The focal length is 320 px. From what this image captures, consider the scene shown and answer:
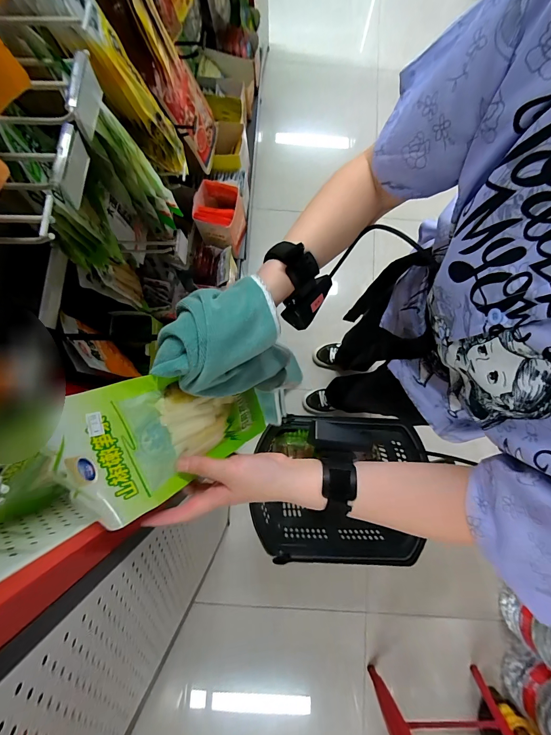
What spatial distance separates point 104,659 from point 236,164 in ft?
3.55

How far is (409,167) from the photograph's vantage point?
280 millimetres

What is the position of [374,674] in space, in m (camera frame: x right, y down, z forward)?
(0.345, 1.051, 1.157)

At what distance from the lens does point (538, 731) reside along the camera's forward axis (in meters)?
1.01

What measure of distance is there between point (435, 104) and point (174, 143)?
48.6cm

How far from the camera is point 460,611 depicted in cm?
120.9

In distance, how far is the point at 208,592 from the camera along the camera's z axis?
1216mm

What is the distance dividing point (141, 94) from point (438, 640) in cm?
177.1

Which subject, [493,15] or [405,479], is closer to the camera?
[493,15]

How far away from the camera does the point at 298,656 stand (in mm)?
1277

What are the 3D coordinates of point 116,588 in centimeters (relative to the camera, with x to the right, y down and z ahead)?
(-17.4, 23.9, 37.2)

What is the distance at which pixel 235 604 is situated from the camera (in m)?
1.21

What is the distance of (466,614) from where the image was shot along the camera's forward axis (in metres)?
1.21

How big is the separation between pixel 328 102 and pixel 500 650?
2.43m

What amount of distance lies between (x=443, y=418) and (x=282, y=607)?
3.508ft

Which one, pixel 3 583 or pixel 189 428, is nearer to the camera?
pixel 3 583

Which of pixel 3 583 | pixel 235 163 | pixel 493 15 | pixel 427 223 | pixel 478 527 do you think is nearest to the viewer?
pixel 493 15

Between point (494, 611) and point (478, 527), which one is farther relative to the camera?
point (494, 611)

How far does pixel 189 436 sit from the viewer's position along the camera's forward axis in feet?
1.11

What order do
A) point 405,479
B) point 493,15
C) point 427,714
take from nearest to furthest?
point 493,15 → point 405,479 → point 427,714

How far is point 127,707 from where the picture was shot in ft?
1.36

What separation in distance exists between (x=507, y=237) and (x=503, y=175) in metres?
0.04

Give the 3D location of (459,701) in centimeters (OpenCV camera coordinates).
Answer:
(64.0, 114.9, 115.9)
